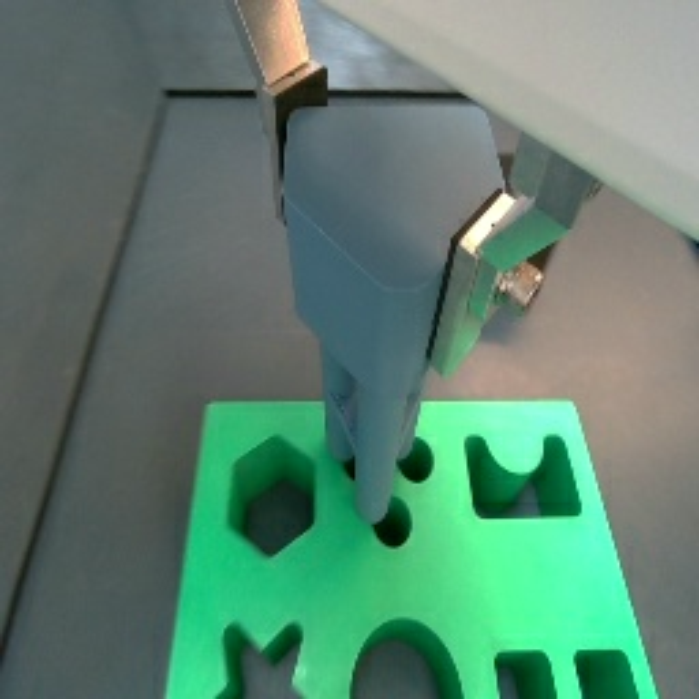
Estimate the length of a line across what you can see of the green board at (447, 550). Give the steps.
Physical span ≈ 22.7 cm
Endpoints: (187, 550), (612, 550)
Span in pixels = 612 - 187 = 425 px
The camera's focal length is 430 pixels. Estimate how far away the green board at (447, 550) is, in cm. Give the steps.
Distance = focal length × physical span / span in pixels = 430 × 22.7 / 425 = 23.0 cm
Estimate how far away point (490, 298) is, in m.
0.124
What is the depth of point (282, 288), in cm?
36.8
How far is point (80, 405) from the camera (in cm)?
31.7
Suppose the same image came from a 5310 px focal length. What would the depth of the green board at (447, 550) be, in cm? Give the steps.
Distance = focal length × physical span / span in pixels = 5310 × 22.7 / 425 = 283.6 cm
